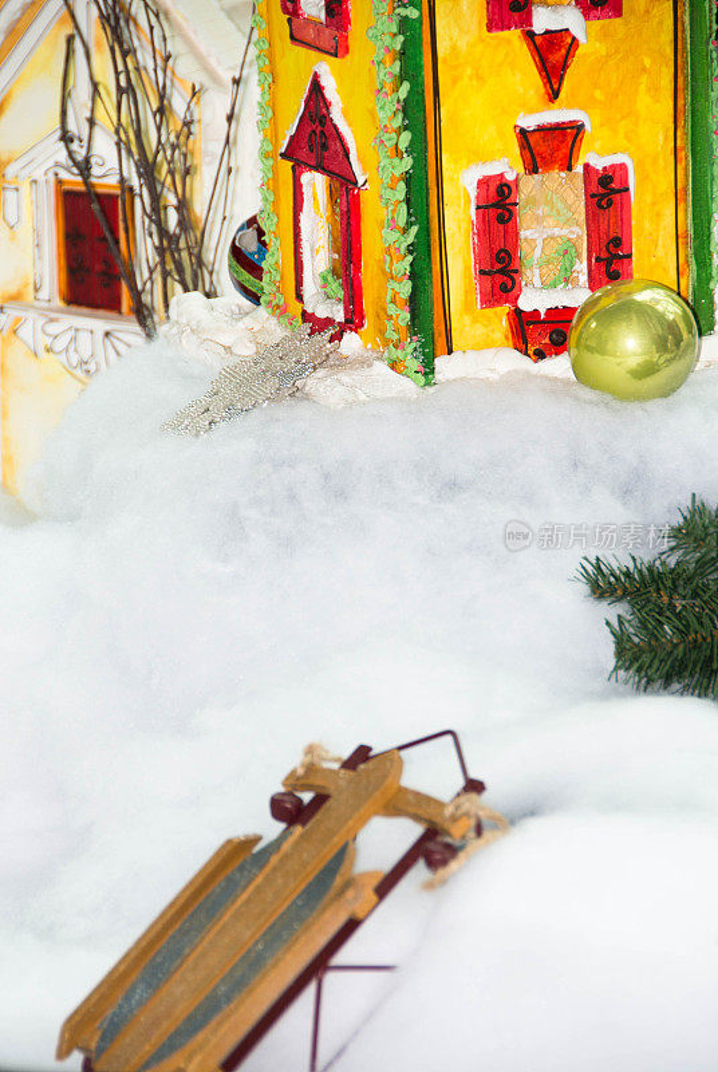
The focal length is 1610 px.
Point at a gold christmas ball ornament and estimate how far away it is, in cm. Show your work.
Position in the image: (634, 341)
Edge pixels: (568, 345), (699, 337)
Size in the image = sqrt((699 - 568)^2 + (345 - 337)^2) = 131 px
Actual size ≈ 6.4 cm
Distance = focal length * actual size / size in the image = 1610 * 6.4 / 131 = 78.7 cm
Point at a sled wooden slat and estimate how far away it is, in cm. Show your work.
Position in the image: (149, 946)
Edge pixels: (58, 1059), (251, 836)
Size in the image = sqrt((251 - 58)^2 + (1059 - 836)^2) = 295 px
Actual size ≈ 10.4 cm
Distance = focal length * actual size / size in the image = 1610 * 10.4 / 295 = 56.8 cm
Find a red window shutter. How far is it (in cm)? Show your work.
Position in the image: (496, 240)
Edge pixels: (496, 174), (496, 304)
Size in the image = 304 - 174 = 130 px
Actual size ≈ 6.9 cm
Distance = focal length * actual size / size in the image = 1610 * 6.9 / 130 = 85.5 cm
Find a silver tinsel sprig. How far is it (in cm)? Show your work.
Position in the image: (256, 381)
Edge pixels: (165, 430), (335, 328)
Size in the image = sqrt((335 - 165)^2 + (430 - 328)^2) = 198 px
Actual size ≈ 10.7 cm
Distance = focal length * actual size / size in the image = 1610 * 10.7 / 198 = 87.0 cm
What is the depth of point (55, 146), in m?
1.16
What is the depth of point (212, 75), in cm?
109.8
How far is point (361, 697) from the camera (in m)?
0.68
